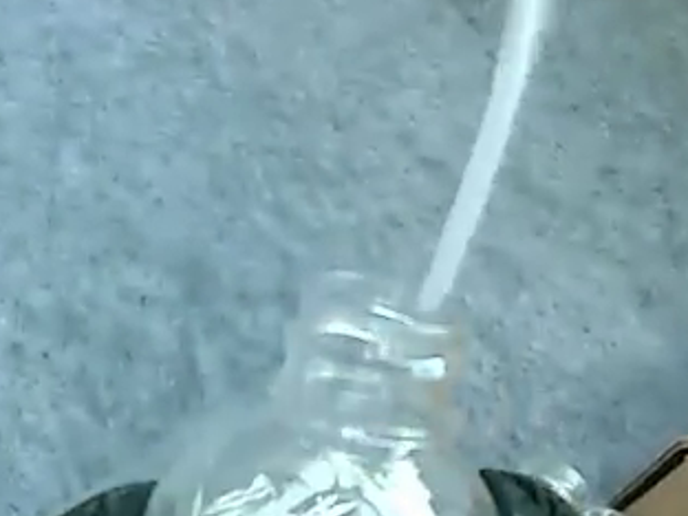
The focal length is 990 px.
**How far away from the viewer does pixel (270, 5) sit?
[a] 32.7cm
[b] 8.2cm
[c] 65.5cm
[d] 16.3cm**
a

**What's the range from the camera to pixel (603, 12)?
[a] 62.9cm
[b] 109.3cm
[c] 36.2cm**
c

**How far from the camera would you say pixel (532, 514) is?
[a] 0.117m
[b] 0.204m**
a

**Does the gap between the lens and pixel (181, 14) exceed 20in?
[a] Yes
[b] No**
b

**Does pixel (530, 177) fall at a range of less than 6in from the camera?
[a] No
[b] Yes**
a

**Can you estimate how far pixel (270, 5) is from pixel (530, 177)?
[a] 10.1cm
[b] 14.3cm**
a

